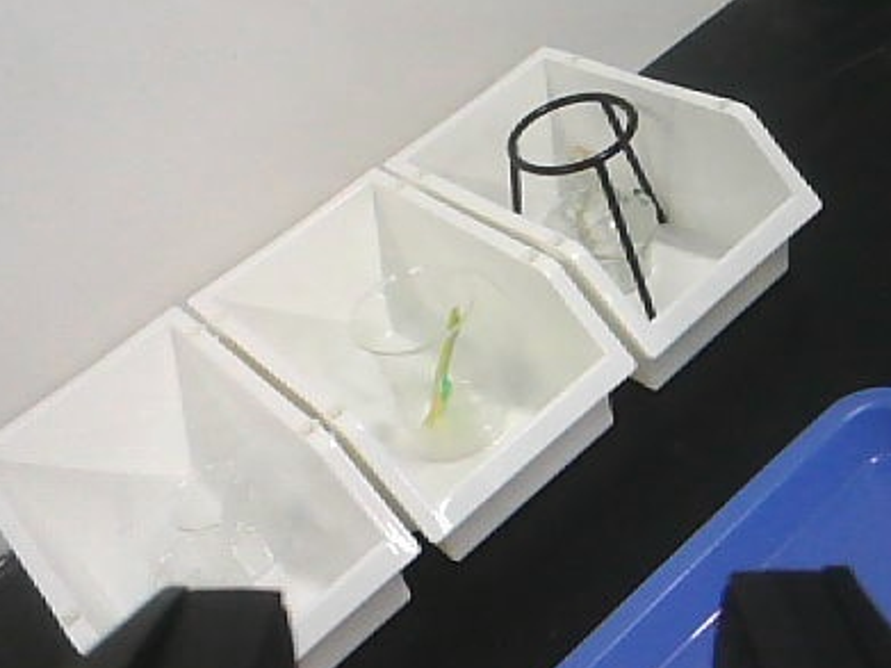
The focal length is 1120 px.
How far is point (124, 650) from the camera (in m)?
0.096
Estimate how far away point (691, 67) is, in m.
0.937
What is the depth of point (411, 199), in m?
0.714
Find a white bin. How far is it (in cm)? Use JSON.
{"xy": [160, 468], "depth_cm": 71.9}
